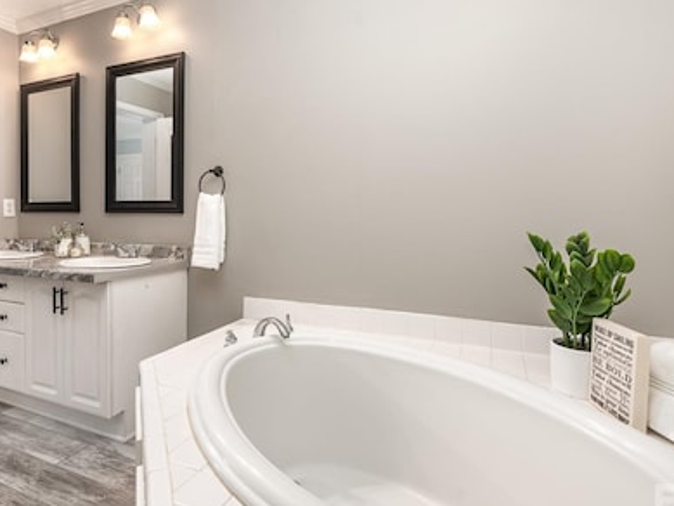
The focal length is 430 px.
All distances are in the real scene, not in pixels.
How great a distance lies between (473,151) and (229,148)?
1128mm

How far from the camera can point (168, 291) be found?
82.6 inches

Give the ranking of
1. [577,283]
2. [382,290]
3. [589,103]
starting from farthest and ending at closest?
[382,290], [589,103], [577,283]

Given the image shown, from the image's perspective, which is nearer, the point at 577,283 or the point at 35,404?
the point at 577,283

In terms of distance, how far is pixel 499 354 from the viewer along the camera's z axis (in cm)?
167

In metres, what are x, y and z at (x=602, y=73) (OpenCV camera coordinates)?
(0.90, -0.63, 1.58)

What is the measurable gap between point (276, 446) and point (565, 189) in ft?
4.44

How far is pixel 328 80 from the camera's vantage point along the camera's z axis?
1.87m

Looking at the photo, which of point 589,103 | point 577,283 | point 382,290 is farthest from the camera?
point 382,290

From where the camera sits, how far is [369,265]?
6.24ft

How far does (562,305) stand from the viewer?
135cm

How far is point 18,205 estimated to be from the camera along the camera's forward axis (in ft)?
8.69

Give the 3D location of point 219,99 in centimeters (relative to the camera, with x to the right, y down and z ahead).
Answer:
(-61, -79, 206)

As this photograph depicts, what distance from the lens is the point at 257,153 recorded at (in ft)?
6.61

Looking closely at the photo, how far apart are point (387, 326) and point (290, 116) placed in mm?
1042

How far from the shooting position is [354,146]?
1.87m

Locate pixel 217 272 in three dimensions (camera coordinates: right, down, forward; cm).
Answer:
(-64, 10, 216)

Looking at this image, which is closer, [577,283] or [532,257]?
[577,283]

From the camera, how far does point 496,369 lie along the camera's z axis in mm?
1470

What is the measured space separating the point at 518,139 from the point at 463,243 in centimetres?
44

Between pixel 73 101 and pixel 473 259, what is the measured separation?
7.94 feet

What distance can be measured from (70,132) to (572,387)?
2.78m
